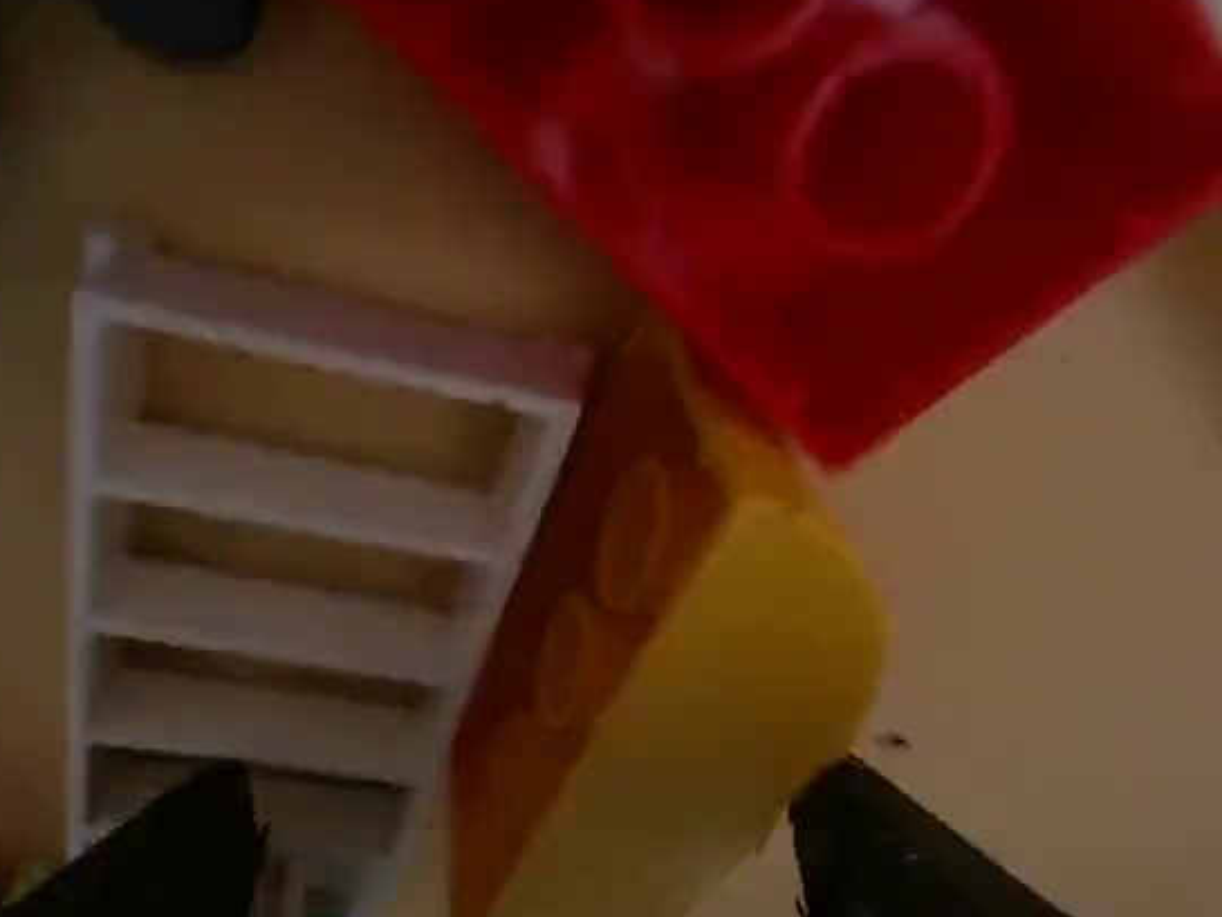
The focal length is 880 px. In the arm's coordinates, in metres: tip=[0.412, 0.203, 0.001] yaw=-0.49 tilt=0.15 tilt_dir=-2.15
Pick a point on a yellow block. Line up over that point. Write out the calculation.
Yellow block: at (673, 727)
Spot straight below the gripper: (528, 796)
Gap right in the image ≈ 0.011 m
Gap up in the image ≈ 0.030 m
Image right, in the arm's axes = (cos(yaw), sin(yaw)) = (cos(-0.49), sin(-0.49)) = (0.882, -0.471)
Image up, in the arm's axes = (-sin(yaw), cos(yaw)) = (0.471, 0.882)
Move = gap right × image right + gap up × image up = 0.011 × (0.882, -0.471) + 0.030 × (0.471, 0.882) = (0.024, 0.021) m
Target = tip + move = (0.412, 0.203) + (0.024, 0.021) = (0.436, 0.224) m
Distance to move = √(0.024² + 0.021²) = 0.032 m
Lined up before the move (within 0.02 m)? 0.032 ≥ 0.02, so no
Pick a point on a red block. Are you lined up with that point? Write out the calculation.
Red block: at (797, 135)
Spot straight below the gripper: (528, 796)
Gap right in the image ≈ 0.016 m
Gap up in the image ≈ 0.070 m
Image right, in the arm's axes = (cos(yaw), sin(yaw)) = (cos(-0.49), sin(-0.49)) = (0.882, -0.471)
Image up, in the arm's axes = (-sin(yaw), cos(yaw)) = (0.471, 0.882)
Move = gap right × image right + gap up × image up = 0.016 × (0.882, -0.471) + 0.070 × (0.471, 0.882) = (0.047, 0.054) m
Target = tip + move = (0.412, 0.203) + (0.047, 0.054) = (0.459, 0.257) m
Distance to move = √(0.047² + 0.054²) = 0.072 m
Lined up (within 0.02 m)? 0.072 ≥ 0.02, so no
